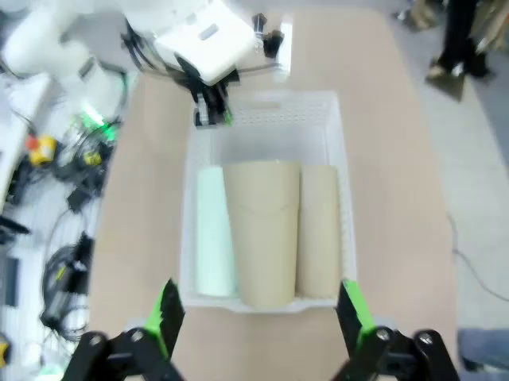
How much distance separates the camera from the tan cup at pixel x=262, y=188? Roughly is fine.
28 cm
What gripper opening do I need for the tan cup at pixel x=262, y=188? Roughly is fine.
7 cm
